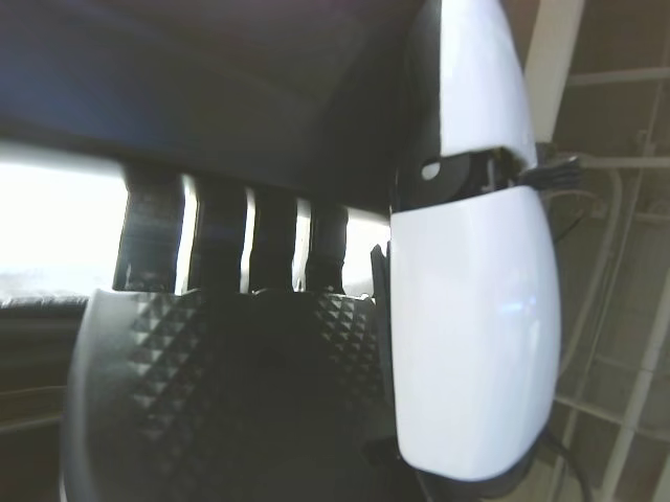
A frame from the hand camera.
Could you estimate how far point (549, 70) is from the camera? The depth is 140.0 centimeters.
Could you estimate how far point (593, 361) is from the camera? The depth is 171.9 centimeters.
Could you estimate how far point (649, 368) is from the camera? The depth is 146.0 centimeters.
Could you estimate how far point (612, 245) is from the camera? The depth is 160.2 centimeters.
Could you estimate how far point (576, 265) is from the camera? The depth is 171.9 centimeters.
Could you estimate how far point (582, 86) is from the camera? The depth is 143.1 centimeters.
